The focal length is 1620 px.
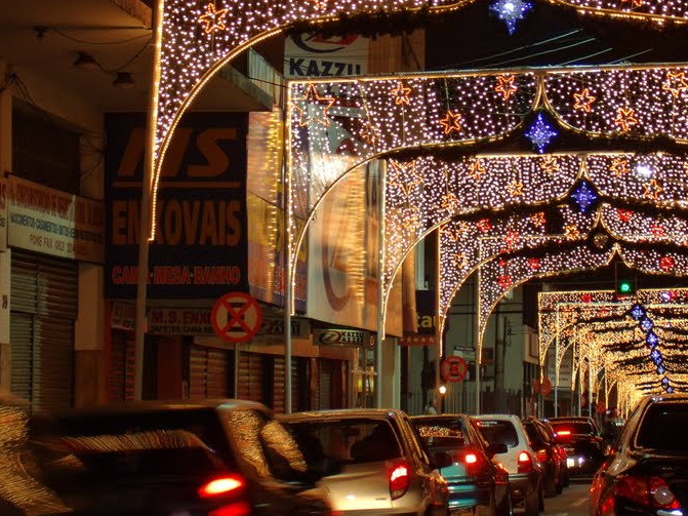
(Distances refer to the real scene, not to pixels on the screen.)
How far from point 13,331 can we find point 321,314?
1182cm

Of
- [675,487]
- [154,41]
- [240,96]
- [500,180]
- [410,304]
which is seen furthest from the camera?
[410,304]

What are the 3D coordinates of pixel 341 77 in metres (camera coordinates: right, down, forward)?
(-0.03, -2.89, 25.93)

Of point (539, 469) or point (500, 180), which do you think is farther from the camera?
point (500, 180)

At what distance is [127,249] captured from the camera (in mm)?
25633

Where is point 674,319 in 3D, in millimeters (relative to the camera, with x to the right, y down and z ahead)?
(15777, 2940, 76754)

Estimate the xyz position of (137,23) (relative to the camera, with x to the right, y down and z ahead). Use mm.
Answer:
(-2557, -2915, 20209)

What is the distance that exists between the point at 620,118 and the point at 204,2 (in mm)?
10379

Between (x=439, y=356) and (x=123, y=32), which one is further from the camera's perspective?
(x=439, y=356)

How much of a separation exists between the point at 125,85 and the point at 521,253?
87.5 ft

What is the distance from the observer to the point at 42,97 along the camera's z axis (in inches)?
919

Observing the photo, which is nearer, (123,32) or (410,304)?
(123,32)

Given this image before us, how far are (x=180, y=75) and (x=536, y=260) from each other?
3315cm

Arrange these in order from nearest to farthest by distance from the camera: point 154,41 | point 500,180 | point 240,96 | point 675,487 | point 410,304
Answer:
1. point 675,487
2. point 154,41
3. point 240,96
4. point 500,180
5. point 410,304

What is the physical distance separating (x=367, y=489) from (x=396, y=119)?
14403 mm

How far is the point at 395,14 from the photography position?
18.6 meters

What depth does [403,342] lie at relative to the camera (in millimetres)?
40459

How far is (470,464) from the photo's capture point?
20.5 meters

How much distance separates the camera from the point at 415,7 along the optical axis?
18.5 metres

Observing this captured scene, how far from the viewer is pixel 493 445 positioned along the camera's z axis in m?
21.3

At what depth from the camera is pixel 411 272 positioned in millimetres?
48893

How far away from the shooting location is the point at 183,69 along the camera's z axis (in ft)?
61.9

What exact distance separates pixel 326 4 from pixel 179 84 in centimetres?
194
